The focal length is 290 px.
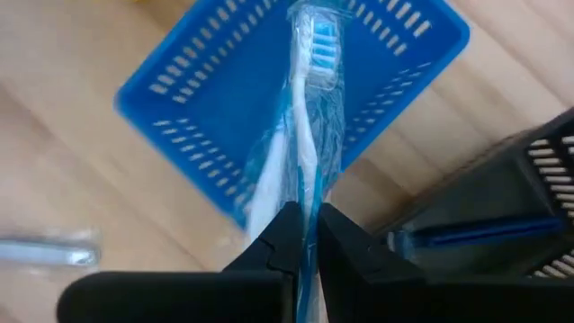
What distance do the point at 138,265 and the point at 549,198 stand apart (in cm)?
29.3

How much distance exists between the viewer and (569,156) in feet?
0.554

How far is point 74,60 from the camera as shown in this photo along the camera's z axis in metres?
0.209

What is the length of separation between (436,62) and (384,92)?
43 mm

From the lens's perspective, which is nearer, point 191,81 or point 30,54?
point 191,81

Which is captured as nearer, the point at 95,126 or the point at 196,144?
the point at 196,144

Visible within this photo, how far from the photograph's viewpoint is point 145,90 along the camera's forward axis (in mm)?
158

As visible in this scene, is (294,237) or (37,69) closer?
(294,237)

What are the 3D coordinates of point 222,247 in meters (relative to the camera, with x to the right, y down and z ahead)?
(-0.047, 0.063, 0.213)

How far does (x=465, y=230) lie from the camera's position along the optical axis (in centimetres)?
19.8

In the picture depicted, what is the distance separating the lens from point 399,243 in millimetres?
203

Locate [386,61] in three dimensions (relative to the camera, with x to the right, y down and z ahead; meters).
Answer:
(0.066, -0.066, 0.193)

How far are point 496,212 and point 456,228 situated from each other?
2.8cm

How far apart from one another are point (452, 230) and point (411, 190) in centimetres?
3.9

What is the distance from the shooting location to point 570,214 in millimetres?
191

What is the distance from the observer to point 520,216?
0.199 m

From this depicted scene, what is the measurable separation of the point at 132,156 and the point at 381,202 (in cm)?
18.2

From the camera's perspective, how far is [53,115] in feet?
0.696

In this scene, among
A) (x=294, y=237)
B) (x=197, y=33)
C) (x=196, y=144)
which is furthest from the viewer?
(x=196, y=144)

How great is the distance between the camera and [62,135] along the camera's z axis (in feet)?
0.699

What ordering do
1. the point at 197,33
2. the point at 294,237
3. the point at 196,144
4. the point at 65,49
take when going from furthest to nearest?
the point at 65,49 → the point at 196,144 → the point at 197,33 → the point at 294,237

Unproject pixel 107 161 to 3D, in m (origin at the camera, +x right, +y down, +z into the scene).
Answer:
(-0.132, 0.000, 0.213)

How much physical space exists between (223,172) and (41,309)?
0.191 m
